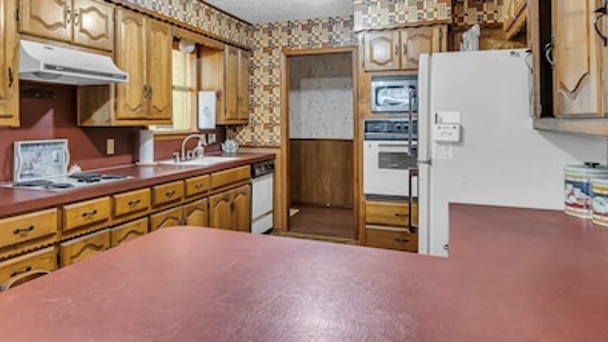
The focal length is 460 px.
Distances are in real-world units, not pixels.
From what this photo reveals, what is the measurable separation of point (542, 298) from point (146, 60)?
2.94m

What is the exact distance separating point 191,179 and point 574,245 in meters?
2.47

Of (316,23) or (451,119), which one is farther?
(316,23)

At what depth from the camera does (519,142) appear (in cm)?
238

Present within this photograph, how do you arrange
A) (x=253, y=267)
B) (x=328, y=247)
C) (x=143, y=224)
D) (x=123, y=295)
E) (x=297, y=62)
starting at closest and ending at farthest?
(x=123, y=295) → (x=253, y=267) → (x=328, y=247) → (x=143, y=224) → (x=297, y=62)

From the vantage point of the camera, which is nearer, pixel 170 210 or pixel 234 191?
pixel 170 210

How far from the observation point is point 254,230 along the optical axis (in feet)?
15.3

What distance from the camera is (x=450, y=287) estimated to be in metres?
1.13

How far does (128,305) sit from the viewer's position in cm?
91

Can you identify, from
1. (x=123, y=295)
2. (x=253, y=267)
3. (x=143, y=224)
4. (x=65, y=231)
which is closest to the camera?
(x=123, y=295)

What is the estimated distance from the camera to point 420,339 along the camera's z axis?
0.85 metres

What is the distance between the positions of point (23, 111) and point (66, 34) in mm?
546

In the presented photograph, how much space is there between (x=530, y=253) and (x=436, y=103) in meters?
1.17

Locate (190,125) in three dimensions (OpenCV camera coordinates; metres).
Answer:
(-1.16, -0.46, 4.51)

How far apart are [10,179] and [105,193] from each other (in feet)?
2.05

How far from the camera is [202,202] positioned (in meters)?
3.58

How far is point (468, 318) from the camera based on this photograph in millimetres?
959

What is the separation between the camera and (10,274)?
1.91 m

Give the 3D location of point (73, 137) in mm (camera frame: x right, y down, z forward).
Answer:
(-1614, -225, 2983)

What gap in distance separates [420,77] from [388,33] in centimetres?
171

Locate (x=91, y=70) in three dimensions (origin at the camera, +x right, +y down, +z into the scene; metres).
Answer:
(-1.24, -0.59, 2.48)

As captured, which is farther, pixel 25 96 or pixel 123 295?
pixel 25 96

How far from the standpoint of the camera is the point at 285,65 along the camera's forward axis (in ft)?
16.7
